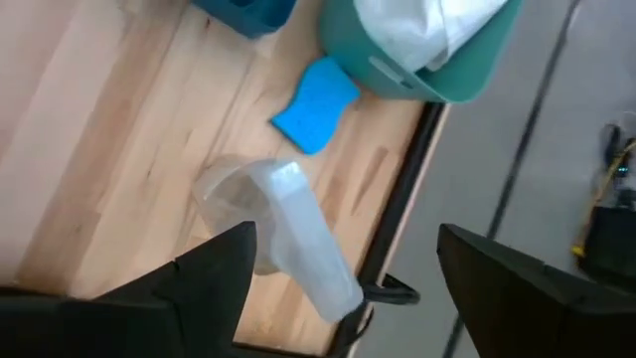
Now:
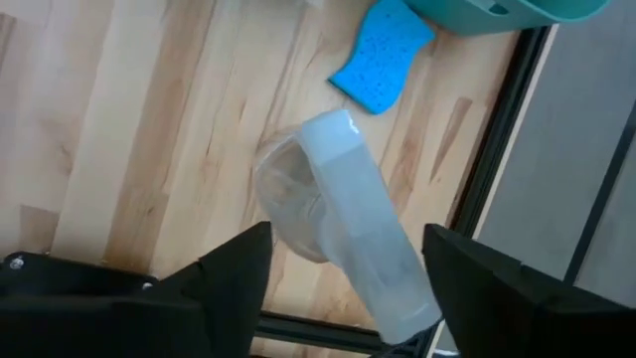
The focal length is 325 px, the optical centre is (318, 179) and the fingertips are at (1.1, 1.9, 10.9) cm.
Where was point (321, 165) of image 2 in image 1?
[281, 199]
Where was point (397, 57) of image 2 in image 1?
[329, 108]
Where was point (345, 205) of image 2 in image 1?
[297, 227]
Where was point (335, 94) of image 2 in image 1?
[275, 134]
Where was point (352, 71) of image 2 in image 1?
[291, 115]
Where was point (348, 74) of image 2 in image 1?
[287, 117]
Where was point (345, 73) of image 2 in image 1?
[285, 116]
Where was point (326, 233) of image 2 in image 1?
[276, 248]
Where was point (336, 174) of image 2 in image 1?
[291, 206]
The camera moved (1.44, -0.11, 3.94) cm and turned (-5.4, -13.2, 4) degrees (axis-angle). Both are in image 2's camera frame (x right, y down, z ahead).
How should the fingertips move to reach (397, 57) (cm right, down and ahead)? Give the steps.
In image 1: (329, 108)
Lens distortion: small
Without the rotation = (329, 108) rotated by (5.4, 13.2, -4) degrees = (401, 69)
Shift in y = 69 - 57 = 12 px
Pixels from centre = 69 - 179 = -110 px
Depth = (focal length · move down - pixels from centre · move ahead) / shift = (325 · (-0.11) - (-110) · 3.94) / 12 = (-35.75 - (-433.4)) / 12 = 397.65 / 12 = 33.1 cm
Right of the camera ≈ 8.1 cm
Down from the camera ≈ -12.6 cm
From the fingertips = (right, down, depth) - fingertips = (8.1, -12.6, 33.1) - (1.1, 1.9, 10.9) = (7.0, -14.5, 22.2) cm
Between the fingers? no
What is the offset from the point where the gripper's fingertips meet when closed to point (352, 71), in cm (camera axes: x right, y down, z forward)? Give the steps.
In image 1: (291, 115)
Lens distortion: small, but the parallax is too slight for a reliable depth
Estimated depth ≈ 32.0 cm
Right of the camera ≈ 3.4 cm
Down from the camera ≈ -10.8 cm
From the fingertips = (right, down, depth) - fingertips = (3.4, -10.8, 32.0) - (1.1, 1.9, 10.9) = (2.3, -12.7, 21.1) cm
Between the fingers? no
